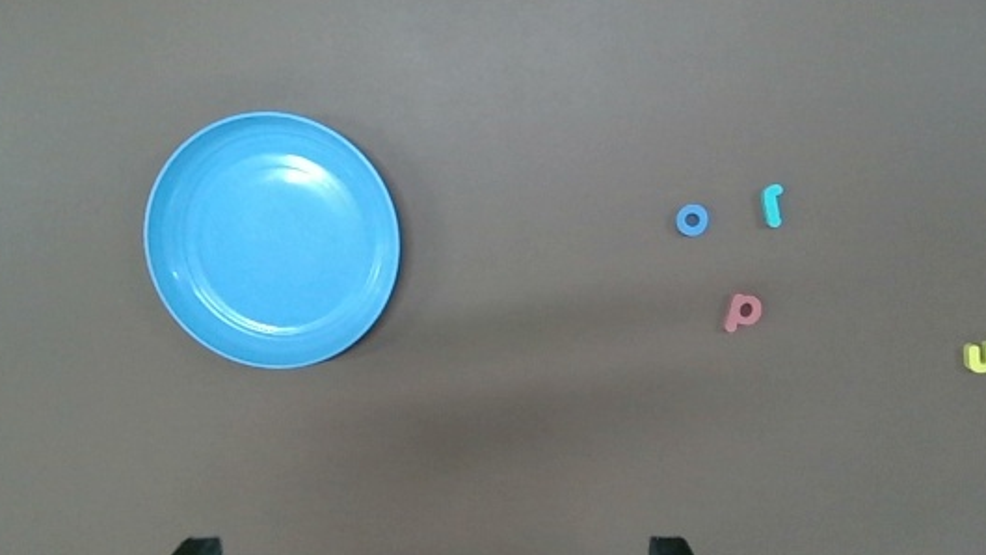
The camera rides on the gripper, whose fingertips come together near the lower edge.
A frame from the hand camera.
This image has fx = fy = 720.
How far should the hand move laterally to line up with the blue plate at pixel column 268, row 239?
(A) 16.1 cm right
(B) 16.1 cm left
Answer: (B) 16.1 cm left
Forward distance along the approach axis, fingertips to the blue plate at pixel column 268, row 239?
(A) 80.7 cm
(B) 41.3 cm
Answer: (B) 41.3 cm
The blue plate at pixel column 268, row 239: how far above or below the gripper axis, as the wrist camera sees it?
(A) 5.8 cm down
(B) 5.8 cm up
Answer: (B) 5.8 cm up
